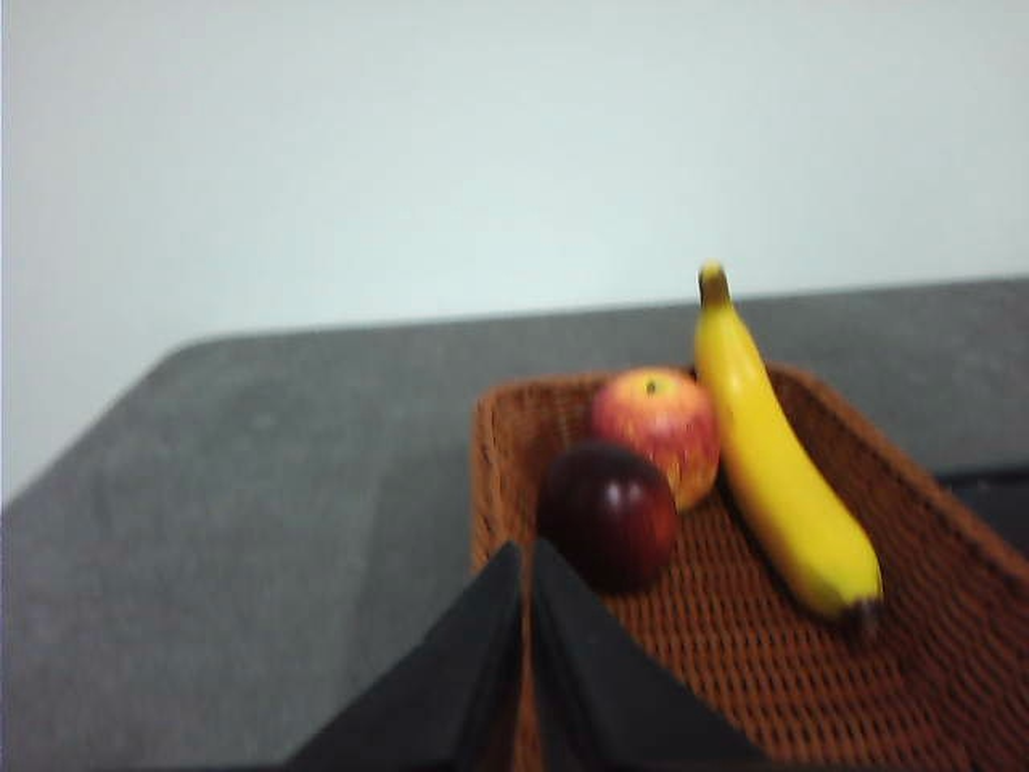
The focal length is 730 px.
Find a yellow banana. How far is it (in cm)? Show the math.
Position in the image: (777, 455)
Endpoints: (727, 478), (798, 440)
Apparent span = √((798 − 727)² + (478 − 440)²) = 81 px
Actual span ≈ 3.9 cm
Depth = focal length × actual span / apparent span = 730 × 3.9 / 81 = 35.1 cm
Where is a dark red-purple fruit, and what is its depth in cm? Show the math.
Position in the image: (610, 513)
Endpoints: (556, 459), (665, 569)
Apparent span = √((665 − 556)² + (569 − 459)²) = 155 px
Actual span ≈ 6.8 cm
Depth = focal length × actual span / apparent span = 730 × 6.8 / 155 = 32.0 cm
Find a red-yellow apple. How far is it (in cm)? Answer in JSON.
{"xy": [658, 428], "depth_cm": 35.2}
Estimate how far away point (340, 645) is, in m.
0.324
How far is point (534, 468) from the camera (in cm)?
40.7
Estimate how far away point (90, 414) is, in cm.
73.4
